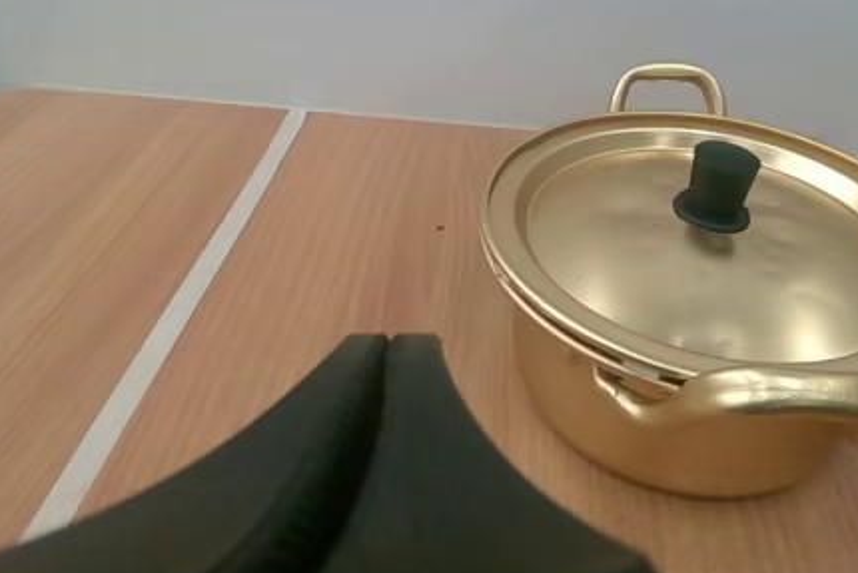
Question: How broad is the black knob? Give it in centimeters. Format: JSON
Answer: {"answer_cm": 2.1}

Question: How far back from the lens is the black knob? Give it in centimeters. Format: JSON
Answer: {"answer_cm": 26.8}

Question: Figure out the length of the black knob. Give it in centimeters. Format: JSON
Answer: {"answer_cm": 3.2}

